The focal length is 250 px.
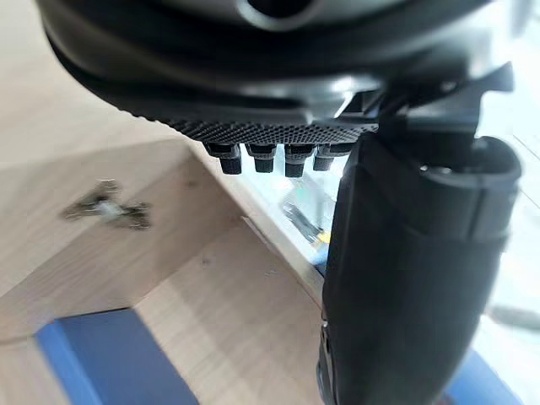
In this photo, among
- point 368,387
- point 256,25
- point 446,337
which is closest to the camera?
point 256,25

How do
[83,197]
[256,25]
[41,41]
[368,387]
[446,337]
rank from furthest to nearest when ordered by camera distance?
[83,197], [41,41], [368,387], [446,337], [256,25]

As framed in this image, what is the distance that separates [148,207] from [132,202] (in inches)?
1.11

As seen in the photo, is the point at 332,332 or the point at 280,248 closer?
the point at 332,332

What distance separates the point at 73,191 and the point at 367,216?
275 millimetres

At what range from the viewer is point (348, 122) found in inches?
2.44

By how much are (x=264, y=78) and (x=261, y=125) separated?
0.068 feet

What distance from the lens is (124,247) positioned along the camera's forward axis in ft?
1.14

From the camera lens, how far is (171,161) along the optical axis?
28.4 cm

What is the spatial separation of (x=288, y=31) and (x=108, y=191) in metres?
0.28

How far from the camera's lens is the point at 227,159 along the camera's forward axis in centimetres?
13.0

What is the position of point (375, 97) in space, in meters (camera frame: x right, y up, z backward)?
(0.018, 0.023, -0.050)

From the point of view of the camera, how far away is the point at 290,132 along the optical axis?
0.08 m

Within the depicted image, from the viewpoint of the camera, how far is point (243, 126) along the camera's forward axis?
72mm

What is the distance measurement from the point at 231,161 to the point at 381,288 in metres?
0.10

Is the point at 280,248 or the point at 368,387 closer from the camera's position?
the point at 368,387

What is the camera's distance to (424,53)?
0.04m

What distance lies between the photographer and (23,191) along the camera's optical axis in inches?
8.14

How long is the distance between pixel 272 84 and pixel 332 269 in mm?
55

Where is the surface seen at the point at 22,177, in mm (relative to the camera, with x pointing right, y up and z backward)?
(-205, 30, -200)

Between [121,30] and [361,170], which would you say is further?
[361,170]

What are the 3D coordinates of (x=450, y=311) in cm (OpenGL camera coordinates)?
(3.7, -2.1, -5.6)

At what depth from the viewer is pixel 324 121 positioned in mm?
63
